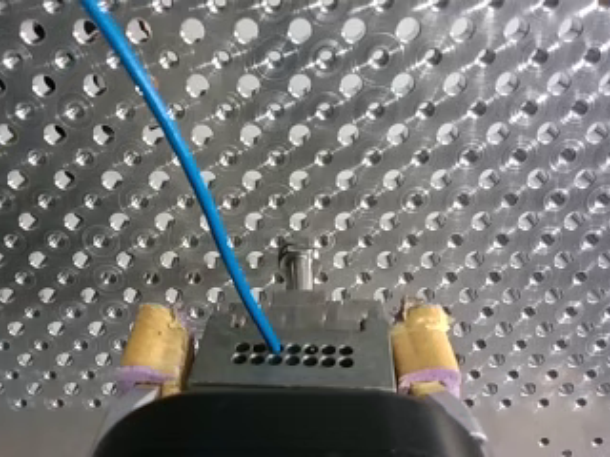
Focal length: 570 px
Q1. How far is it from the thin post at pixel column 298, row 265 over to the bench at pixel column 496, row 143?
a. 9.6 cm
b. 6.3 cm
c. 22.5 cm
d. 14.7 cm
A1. a

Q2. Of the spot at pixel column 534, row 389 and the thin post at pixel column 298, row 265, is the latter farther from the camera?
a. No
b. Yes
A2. a

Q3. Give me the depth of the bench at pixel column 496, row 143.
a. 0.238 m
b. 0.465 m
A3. a

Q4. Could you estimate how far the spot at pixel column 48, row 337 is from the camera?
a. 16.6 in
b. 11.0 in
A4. b

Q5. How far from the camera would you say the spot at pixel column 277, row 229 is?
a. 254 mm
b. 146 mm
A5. a

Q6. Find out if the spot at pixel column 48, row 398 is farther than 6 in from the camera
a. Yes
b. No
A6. a

